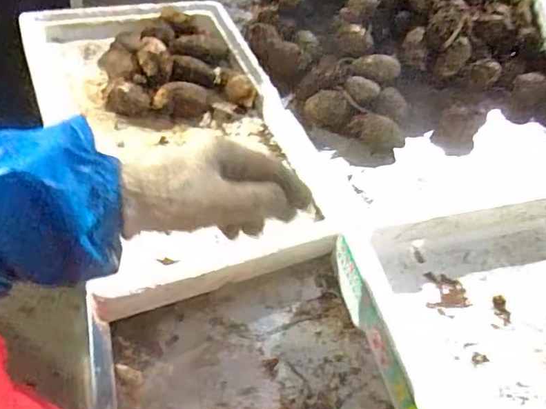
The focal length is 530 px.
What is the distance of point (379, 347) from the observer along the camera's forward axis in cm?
51.1

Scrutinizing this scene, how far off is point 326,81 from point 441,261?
295 millimetres

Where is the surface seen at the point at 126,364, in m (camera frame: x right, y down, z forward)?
(-0.139, 0.150, 0.520)

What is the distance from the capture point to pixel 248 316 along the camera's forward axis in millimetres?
571

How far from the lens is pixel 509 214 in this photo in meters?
0.65

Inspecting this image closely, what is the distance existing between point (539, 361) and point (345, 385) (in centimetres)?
19.4

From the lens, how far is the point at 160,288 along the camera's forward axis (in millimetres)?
515

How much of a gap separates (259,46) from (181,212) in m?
0.47

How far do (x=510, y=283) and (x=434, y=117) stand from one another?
0.776 ft

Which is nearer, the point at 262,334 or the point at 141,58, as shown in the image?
the point at 262,334

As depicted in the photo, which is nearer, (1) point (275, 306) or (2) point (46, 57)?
(1) point (275, 306)

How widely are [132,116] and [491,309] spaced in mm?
483

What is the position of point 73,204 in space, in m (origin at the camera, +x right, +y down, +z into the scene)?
(-0.132, -0.001, 0.354)

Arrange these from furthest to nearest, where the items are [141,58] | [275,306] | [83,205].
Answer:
[141,58]
[275,306]
[83,205]

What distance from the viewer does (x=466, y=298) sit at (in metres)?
0.58

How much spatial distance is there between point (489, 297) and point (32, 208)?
18.30 inches

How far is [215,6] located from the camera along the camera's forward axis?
82.7cm

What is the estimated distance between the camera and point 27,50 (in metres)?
0.72

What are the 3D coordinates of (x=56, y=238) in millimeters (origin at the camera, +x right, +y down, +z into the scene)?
(-146, 23, 362)

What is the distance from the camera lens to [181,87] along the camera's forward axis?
67.6cm

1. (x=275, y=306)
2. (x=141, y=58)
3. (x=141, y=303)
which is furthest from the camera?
(x=141, y=58)

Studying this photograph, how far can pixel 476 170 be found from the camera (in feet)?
2.29
